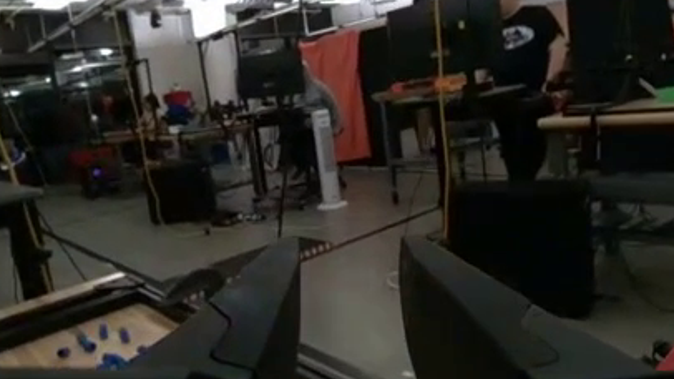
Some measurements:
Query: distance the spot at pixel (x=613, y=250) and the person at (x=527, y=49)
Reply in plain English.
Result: Around 4 ft, point to point.
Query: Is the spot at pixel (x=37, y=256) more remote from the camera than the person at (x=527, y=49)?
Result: No.
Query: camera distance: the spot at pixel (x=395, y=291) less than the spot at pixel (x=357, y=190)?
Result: Yes.
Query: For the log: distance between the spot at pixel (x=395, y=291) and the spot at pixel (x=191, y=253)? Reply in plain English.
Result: The distance is about 5 ft.
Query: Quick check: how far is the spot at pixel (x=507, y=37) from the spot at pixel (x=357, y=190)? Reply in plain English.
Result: roughly 8 ft
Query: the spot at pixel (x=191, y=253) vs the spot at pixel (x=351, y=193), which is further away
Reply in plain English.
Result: The spot at pixel (x=351, y=193) is farther.
